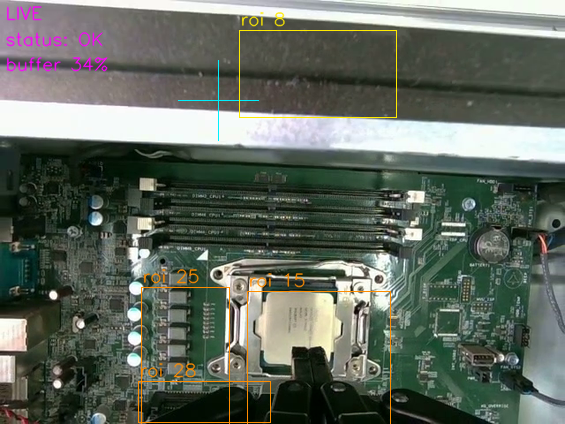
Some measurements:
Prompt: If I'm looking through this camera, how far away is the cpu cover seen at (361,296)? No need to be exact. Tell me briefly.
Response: 20 cm, roughly.

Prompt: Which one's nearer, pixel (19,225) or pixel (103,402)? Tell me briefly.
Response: It's pixel (19,225).

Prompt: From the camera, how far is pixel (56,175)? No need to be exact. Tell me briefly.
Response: 19 cm.

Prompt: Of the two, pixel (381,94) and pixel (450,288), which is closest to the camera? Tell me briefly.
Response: Pixel (381,94) is closest.

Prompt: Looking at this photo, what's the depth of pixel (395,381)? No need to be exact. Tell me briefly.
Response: Approximately 21 cm.

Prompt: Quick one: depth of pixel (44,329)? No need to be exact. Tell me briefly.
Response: Maybe 18 cm.

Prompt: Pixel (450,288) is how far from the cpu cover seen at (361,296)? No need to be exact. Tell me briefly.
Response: Around 6 cm, point to point.

